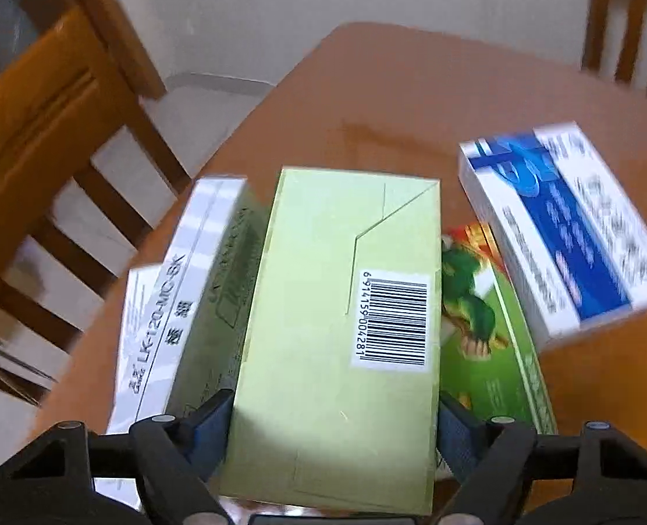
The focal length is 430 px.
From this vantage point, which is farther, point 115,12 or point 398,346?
point 115,12

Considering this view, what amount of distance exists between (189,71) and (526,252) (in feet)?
6.116

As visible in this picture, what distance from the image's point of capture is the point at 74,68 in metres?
0.380

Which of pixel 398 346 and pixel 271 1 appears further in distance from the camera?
pixel 271 1

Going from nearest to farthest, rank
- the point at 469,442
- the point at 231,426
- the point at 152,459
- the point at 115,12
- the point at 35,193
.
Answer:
the point at 152,459
the point at 469,442
the point at 231,426
the point at 35,193
the point at 115,12

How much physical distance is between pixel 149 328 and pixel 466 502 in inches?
5.40

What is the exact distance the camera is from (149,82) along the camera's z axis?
170.4cm

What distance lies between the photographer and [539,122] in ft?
1.031

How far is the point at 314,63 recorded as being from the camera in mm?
404

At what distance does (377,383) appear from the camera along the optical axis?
11.8 centimetres

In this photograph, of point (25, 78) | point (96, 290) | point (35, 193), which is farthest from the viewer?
point (96, 290)

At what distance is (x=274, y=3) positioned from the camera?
116.0 centimetres

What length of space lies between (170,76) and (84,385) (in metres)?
1.871

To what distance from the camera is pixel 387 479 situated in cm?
10.6

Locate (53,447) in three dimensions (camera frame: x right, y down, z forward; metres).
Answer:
(-0.055, 0.036, 0.069)

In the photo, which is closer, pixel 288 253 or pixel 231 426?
pixel 231 426

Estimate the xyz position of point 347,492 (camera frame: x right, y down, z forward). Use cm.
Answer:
(0.6, 6.2, 10.6)

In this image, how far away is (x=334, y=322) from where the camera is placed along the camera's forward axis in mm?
126

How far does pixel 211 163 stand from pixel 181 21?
1.470 m

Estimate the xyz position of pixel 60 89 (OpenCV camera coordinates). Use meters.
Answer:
(-0.283, -0.193, 0.379)

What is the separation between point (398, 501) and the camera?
0.103 m

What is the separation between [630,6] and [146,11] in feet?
5.518

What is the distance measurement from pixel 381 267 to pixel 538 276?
12.4 centimetres
